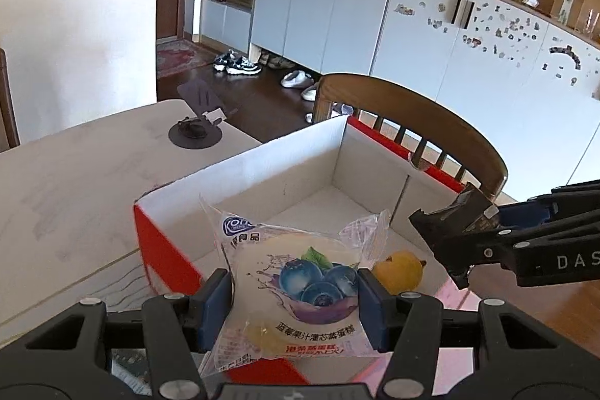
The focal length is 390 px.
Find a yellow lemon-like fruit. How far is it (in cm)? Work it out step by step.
Pixel: (397, 272)
Endpoints: (387, 256), (417, 288)
Size in pixels = √((417 − 387)² + (288 − 256)²) = 44 px
Real size ≈ 4.2 cm
Depth = focal length × real size ÷ size in pixels = 390 × 4.2 ÷ 44 = 37.2 cm
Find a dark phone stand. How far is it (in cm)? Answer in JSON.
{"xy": [197, 132], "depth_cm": 55.7}
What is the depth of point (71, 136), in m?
0.504
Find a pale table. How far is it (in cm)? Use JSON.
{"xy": [16, 203], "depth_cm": 38.3}
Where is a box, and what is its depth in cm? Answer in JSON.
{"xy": [371, 172], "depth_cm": 45.6}
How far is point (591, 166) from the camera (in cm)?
137.3
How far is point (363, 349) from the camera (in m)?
0.138
